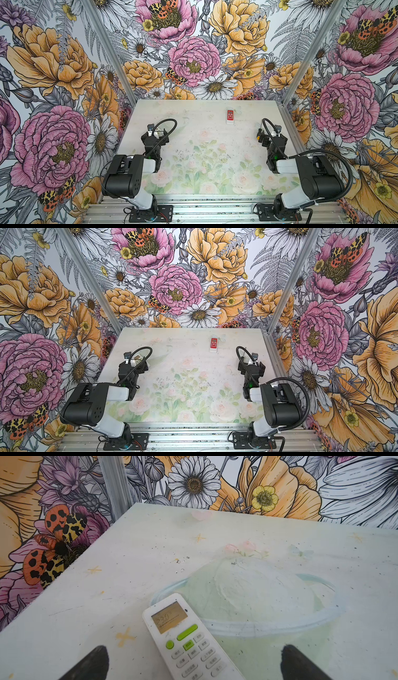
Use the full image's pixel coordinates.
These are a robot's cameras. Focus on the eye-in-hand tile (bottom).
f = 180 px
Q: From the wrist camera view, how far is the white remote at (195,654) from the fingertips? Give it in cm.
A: 10.6 cm
